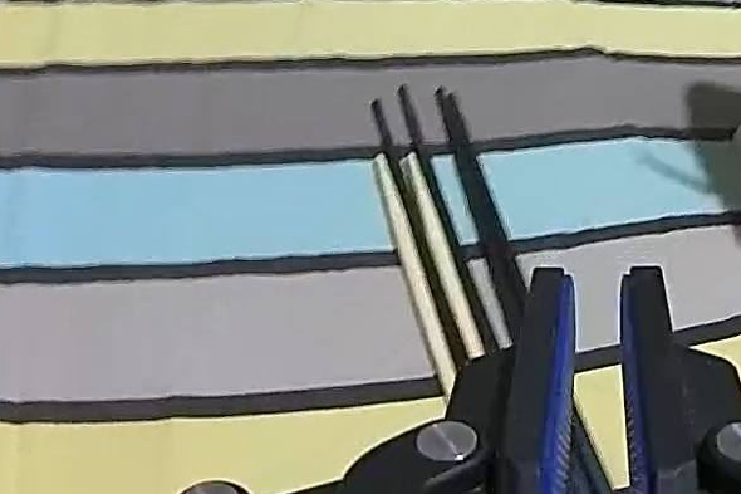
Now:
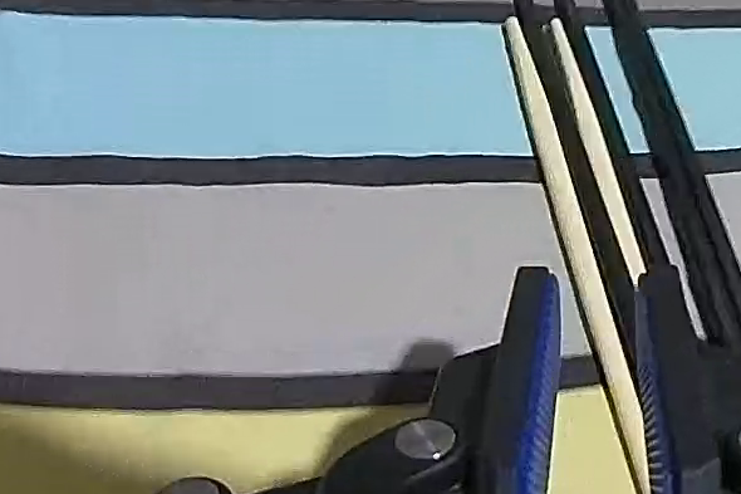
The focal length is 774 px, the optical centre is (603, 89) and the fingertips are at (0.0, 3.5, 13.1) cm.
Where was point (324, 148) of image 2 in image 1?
[253, 252]
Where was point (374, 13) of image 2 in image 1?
[283, 158]
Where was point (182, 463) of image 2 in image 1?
[185, 471]
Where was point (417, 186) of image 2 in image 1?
[316, 274]
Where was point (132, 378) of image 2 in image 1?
[138, 402]
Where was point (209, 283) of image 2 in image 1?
[185, 341]
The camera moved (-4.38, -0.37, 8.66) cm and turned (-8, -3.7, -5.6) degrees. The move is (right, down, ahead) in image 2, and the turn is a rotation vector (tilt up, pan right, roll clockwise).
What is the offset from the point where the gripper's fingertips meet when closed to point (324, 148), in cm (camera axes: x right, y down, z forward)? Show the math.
Match in image 1: (253, 252)
Lens distortion: too large to triangulate
Depth by eye ~ 17.3 cm
Right of the camera ~ -6.6 cm
Down from the camera ~ 1.4 cm
Offset = (right, down, depth) - fingertips = (-6.6, 1.4, 17.3) - (0.0, 3.5, 13.1) = (-6.6, -2.1, 4.2) cm
Would the fingertips close on that exact spot? no
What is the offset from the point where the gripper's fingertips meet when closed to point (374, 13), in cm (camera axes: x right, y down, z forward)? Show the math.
Match in image 1: (283, 158)
Lens distortion: too large to triangulate
Depth by eye ~ 20.2 cm
Right of the camera ~ -6.2 cm
Down from the camera ~ -2.1 cm
Offset = (right, down, depth) - fingertips = (-6.2, -2.1, 20.2) - (0.0, 3.5, 13.1) = (-6.2, -5.6, 7.1) cm
Would the fingertips close on that exact spot? no
